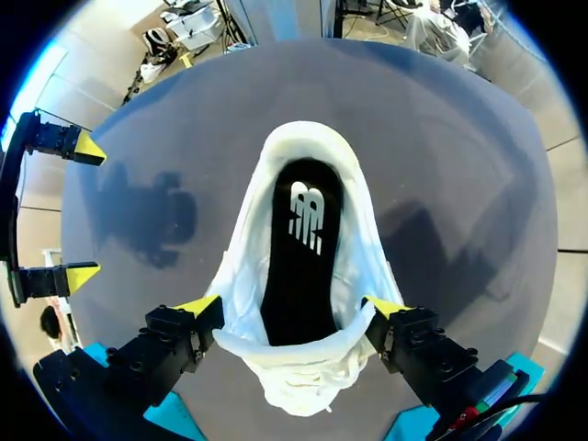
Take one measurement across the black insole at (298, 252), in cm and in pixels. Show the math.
Physical size ≈ 5.3 cm
Edge pixels: (271, 251), (334, 254)
Apparent size = √((334 - 271)² + (254 - 251)²) = 63 px
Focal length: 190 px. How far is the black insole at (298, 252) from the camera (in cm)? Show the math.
Depth = focal length · physical size / apparent size = 190 · 5.3 / 63 = 16.0 cm
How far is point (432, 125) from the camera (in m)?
0.188
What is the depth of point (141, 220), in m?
0.236
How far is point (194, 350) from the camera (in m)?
0.062
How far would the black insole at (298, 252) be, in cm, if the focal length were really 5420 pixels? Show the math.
Depth = focal length · physical size / apparent size = 5420 · 5.3 / 63 = 456.0 cm
